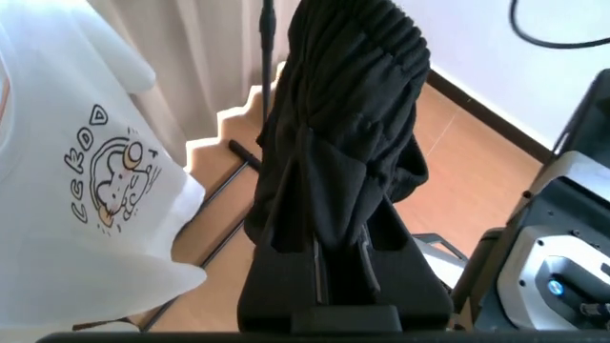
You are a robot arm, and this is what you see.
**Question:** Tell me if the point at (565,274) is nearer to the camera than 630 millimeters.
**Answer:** yes

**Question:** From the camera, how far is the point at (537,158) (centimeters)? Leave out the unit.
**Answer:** 155.9

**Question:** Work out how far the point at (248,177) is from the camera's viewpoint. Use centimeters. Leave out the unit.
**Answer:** 129.2

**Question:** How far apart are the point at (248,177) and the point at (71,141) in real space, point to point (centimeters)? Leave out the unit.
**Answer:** 89.8

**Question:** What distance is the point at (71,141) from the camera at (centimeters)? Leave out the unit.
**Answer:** 39.9

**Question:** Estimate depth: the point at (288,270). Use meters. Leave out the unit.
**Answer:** 0.081

